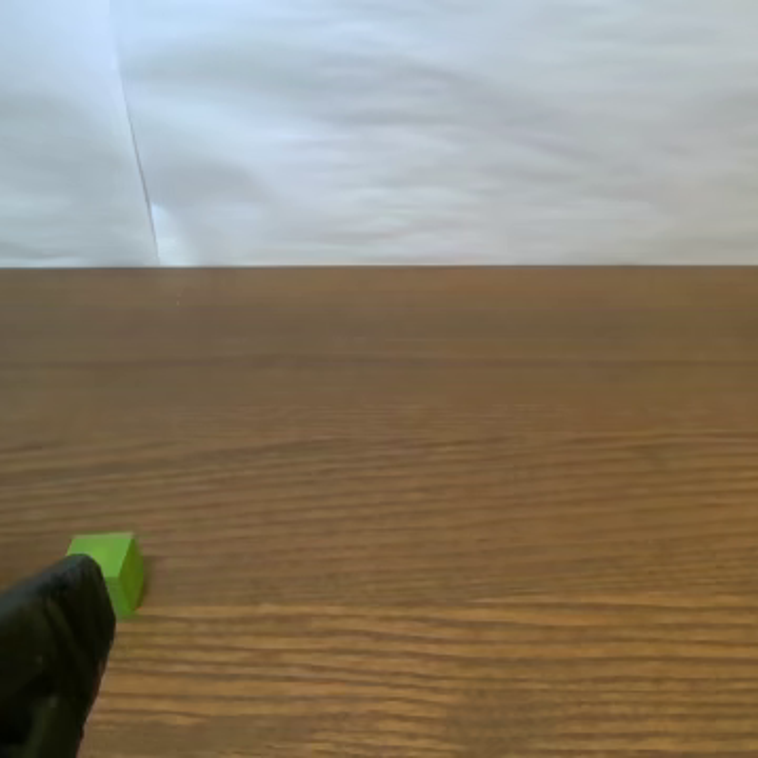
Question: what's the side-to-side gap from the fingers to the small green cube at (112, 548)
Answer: 14.8 cm left

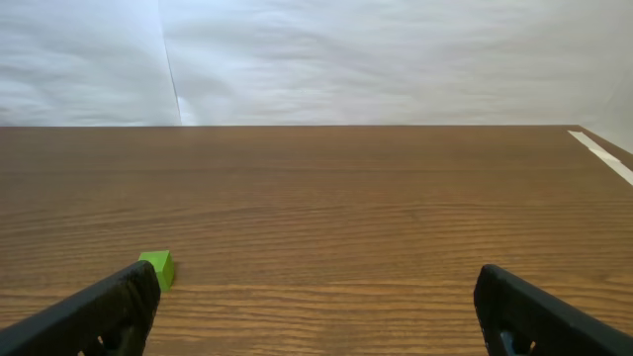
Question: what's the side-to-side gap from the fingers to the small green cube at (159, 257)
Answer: 14.8 cm left

